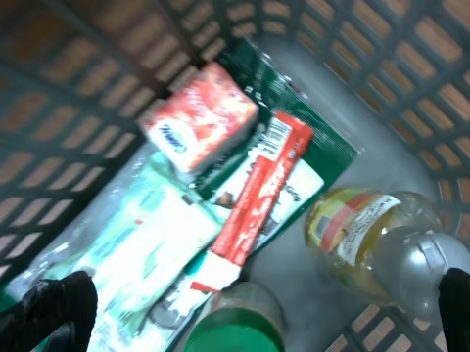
In this image, how far are the gripper's fingertips from the barcode at 279,131?
168 mm

If the end effector travels 60 mm straight along where it's pointed, does it stop short of the bottle at 377,265? (yes/no)
No

The bottle at 377,265, left or right of the fingertips, and how much?
45 mm to the right

